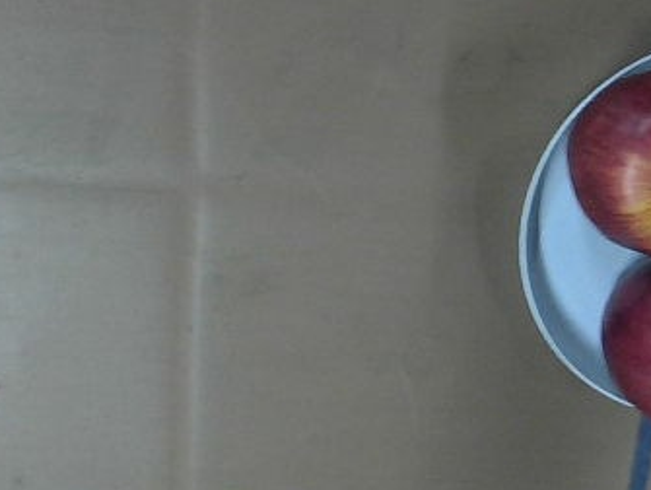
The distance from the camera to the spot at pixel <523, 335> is 44.6 centimeters.
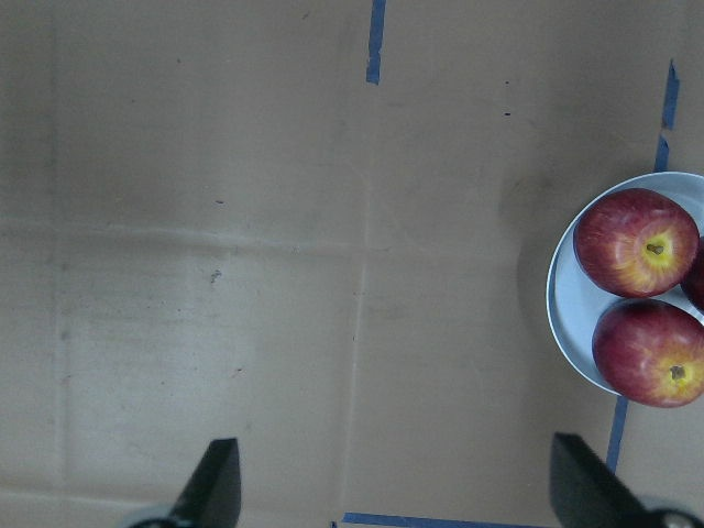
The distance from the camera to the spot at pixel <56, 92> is 40.0 centimeters.
